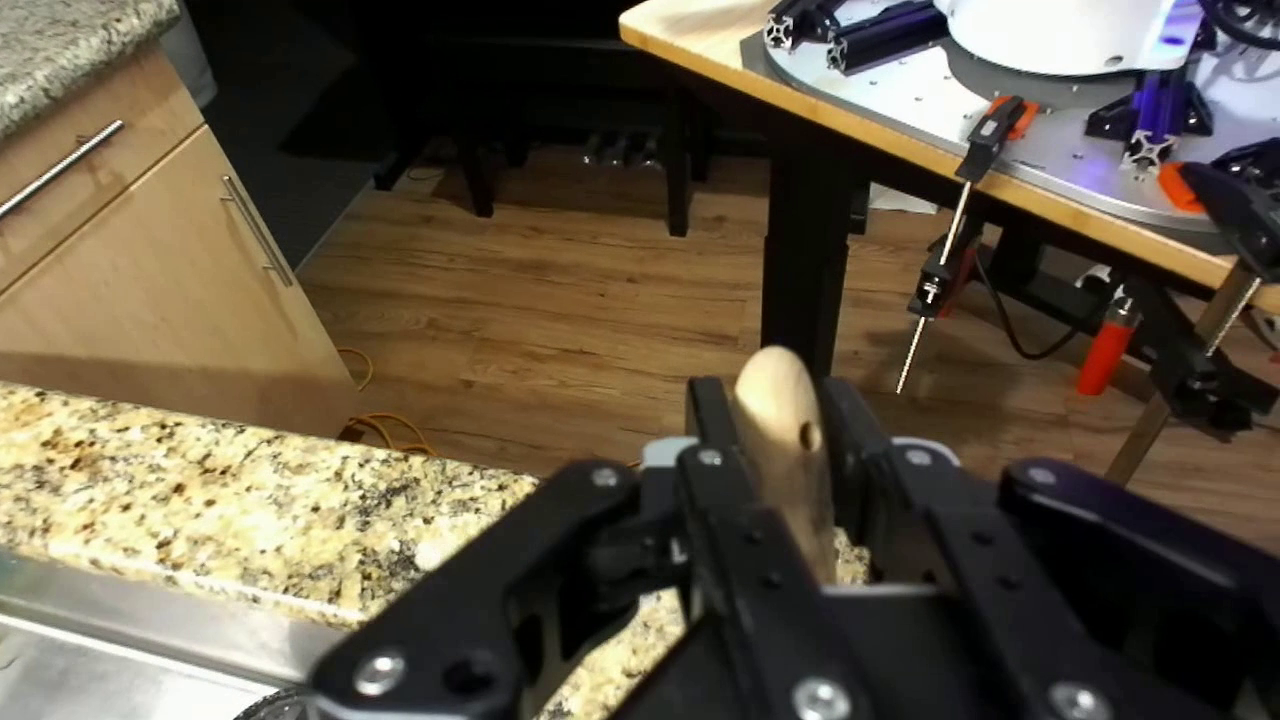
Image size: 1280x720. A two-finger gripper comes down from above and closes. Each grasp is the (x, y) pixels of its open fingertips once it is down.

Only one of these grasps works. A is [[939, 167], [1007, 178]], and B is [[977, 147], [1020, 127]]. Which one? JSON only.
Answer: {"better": "A", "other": "too_narrow"}

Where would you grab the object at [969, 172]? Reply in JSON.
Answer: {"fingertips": [[939, 142], [1032, 173]]}

